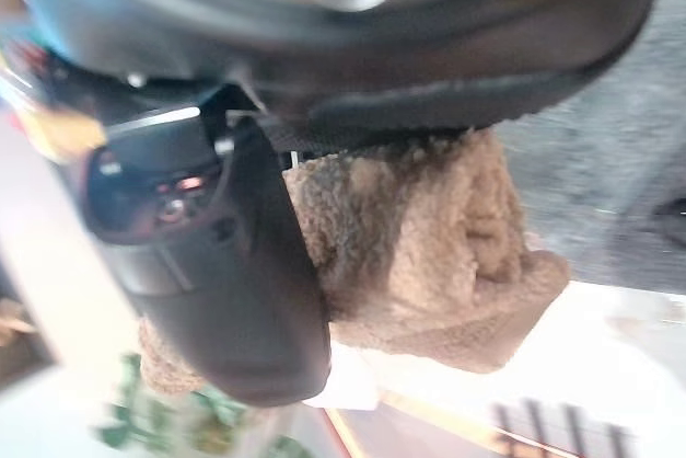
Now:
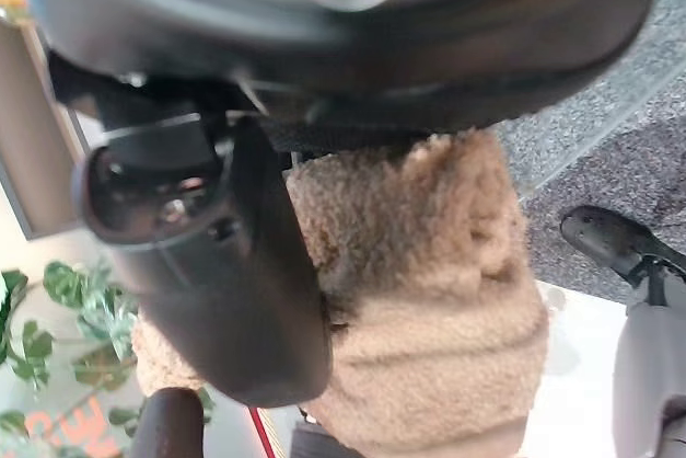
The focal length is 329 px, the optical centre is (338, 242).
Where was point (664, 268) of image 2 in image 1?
out of view
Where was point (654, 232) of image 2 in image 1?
out of view
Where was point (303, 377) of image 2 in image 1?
on the gripper
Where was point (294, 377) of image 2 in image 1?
on the gripper
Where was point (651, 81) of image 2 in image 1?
out of view
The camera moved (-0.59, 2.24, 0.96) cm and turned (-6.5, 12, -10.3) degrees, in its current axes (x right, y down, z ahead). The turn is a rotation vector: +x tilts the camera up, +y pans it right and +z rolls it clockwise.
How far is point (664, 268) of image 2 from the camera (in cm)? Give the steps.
Match in image 1: out of view, so can't triangulate
Depth by eye: about 42.7 cm
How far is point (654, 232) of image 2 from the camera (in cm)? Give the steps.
Match in image 1: out of view, so can't triangulate
Depth by eye: about 46.6 cm
